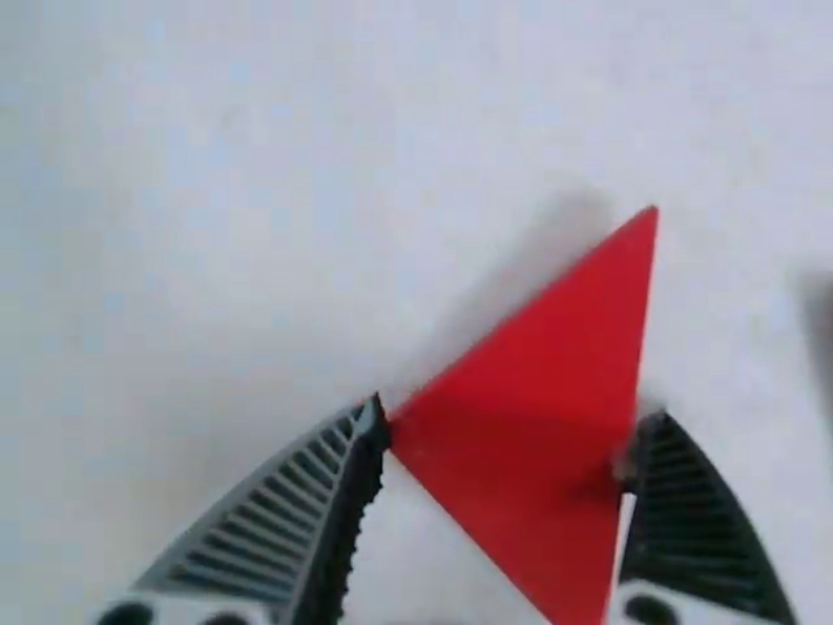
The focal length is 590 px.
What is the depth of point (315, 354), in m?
0.13
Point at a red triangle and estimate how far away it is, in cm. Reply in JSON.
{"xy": [510, 436], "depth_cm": 11.9}
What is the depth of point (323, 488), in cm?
9.6
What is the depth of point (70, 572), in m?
0.14
